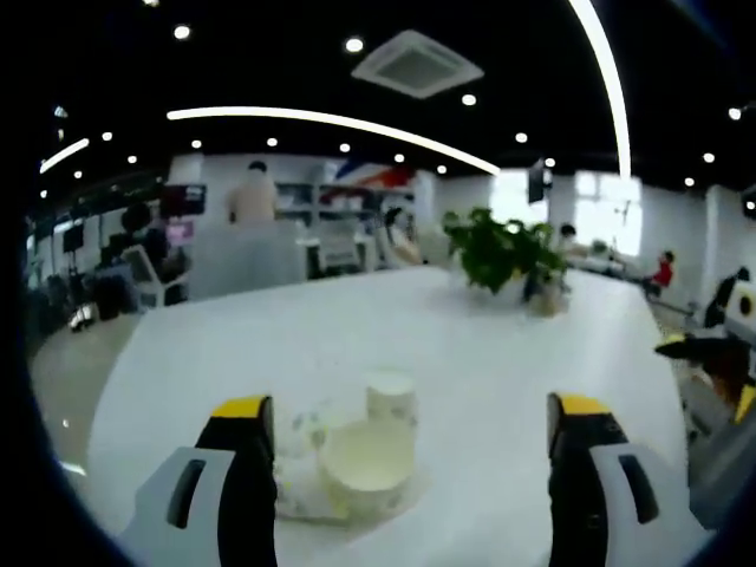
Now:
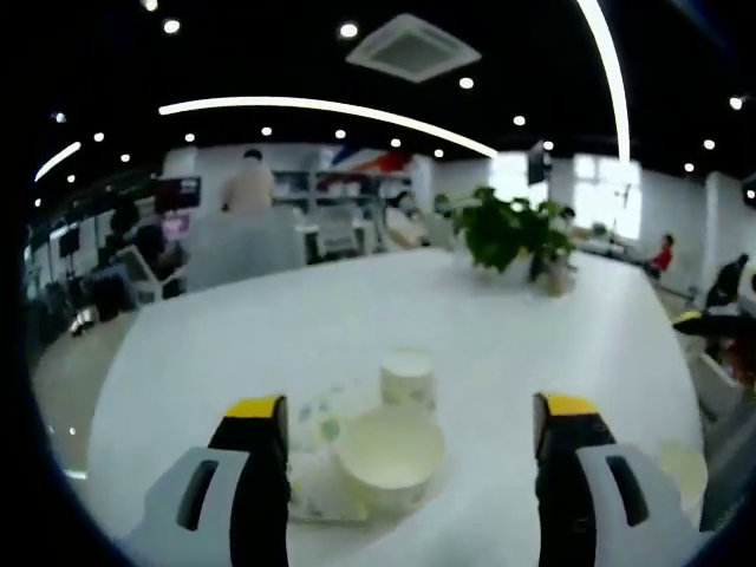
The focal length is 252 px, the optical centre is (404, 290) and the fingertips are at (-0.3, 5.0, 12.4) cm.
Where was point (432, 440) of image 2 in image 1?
[406, 452]
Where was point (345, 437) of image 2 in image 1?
[330, 445]
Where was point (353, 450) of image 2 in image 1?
[337, 457]
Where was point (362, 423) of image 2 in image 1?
[346, 433]
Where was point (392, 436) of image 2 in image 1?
[372, 446]
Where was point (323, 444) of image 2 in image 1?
[311, 451]
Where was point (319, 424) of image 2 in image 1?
[309, 434]
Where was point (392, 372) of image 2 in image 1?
[377, 390]
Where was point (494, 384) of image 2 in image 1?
[479, 403]
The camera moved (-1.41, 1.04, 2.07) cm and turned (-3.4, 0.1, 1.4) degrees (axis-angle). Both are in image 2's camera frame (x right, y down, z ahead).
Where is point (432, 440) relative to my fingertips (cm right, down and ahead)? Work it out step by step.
Match in image 1: (406, 452)
Lens distortion: too large to triangulate
Estimated depth ≈ 15.0 cm
Right of the camera ≈ 1.9 cm
Down from the camera ≈ 10.3 cm
From the fingertips = (right, down, depth) − fingertips = (1.9, 10.3, 15.0) − (-0.3, 5.0, 12.4) = (2.2, 5.3, 2.6) cm
Would closing now pinch that exact spot? no
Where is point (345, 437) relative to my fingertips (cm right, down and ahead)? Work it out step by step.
Match in image 1: (330, 445)
Lens distortion: too large to triangulate
Estimated depth ≈ 14.9 cm
Right of the camera ≈ -4.1 cm
Down from the camera ≈ 10.1 cm
From the fingertips = (right, down, depth) − fingertips = (-4.1, 10.1, 14.9) − (-0.3, 5.0, 12.4) = (-3.8, 5.1, 2.5) cm
Would closing now pinch that exact spot? no
